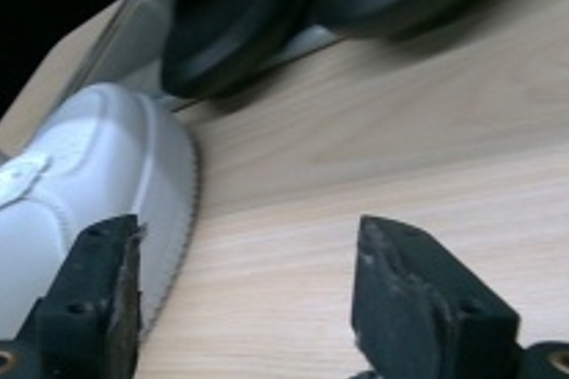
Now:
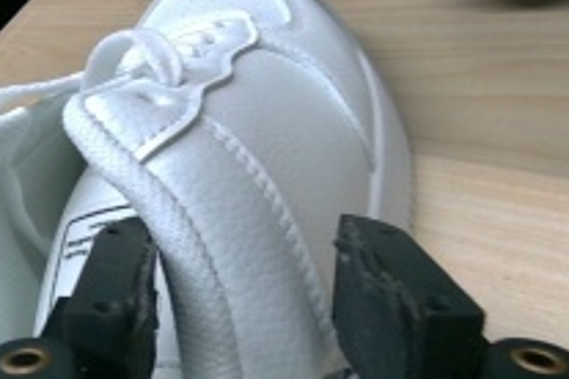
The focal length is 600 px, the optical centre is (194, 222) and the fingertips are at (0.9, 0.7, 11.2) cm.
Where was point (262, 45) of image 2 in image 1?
[27, 196]
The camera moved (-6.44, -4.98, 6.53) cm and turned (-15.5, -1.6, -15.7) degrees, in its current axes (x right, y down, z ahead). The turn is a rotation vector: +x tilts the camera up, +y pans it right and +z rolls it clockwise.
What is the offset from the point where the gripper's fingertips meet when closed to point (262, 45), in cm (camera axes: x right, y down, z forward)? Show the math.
Match in image 1: (27, 196)
Lens distortion: small
Corrected for the turn = (27, 196) rotated by (15.5, 1.6, 15.7) degrees = (72, -15)
Parallax in x = 72 - 262 = -190 px
Pixels from centre = 72 - 194 = -122 px
Depth = (focal length × move right - pixels from centre × move ahead) / parallax = (600 × (-6.44) - (-122) × 6.53) / (-190) = (-3864 - (-796.66)) / (-190) = -3067.34 / (-190) = 16.1 cm
Right of the camera = (x - centre x) × depth / focal length = (262 - 194) × 16.1 / 600 = 1.8 cm
Down from the camera = (y - centre y) × depth / focal length = (45 - 222) × 16.1 / 600 = -4.7 cm
Offset = (right, down, depth) - fingertips = (1.8, -4.7, 16.1) - (0.9, 0.7, 11.2) = (0.9, -5.4, 4.9) cm
Would the fingertips close on that exact spot? no
